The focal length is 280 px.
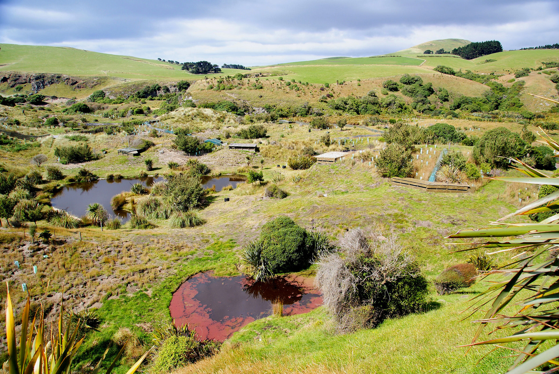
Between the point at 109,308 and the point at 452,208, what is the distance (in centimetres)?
1394

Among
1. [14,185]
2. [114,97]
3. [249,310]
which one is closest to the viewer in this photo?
[249,310]

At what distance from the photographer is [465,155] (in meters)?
19.3

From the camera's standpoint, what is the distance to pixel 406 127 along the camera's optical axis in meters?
26.6

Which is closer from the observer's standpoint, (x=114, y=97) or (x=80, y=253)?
(x=80, y=253)

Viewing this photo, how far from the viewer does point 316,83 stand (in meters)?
76.8

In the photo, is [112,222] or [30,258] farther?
[112,222]

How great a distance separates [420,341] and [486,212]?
31.1 ft

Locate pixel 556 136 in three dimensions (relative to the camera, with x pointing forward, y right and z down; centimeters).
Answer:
(2706, 2683, -492)

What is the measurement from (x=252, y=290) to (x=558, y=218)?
9.16 m

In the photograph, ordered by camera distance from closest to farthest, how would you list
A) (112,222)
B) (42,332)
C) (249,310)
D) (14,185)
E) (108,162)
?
(42,332) < (249,310) < (112,222) < (14,185) < (108,162)

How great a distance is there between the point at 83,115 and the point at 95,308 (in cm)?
6232

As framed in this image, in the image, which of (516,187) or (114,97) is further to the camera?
(114,97)

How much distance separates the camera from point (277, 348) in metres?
6.58

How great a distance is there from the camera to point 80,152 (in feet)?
105

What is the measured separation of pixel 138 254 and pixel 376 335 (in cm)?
1007

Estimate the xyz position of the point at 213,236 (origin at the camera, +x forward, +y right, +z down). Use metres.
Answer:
(14.12, -3.33, 2.51)

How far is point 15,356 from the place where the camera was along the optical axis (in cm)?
236

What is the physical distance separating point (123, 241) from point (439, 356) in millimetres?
12930

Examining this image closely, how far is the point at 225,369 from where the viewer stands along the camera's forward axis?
206 inches

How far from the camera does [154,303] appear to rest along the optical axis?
30.3ft

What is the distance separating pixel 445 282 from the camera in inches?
326

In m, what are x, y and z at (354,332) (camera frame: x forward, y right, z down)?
(6.69, 1.78, 3.49)
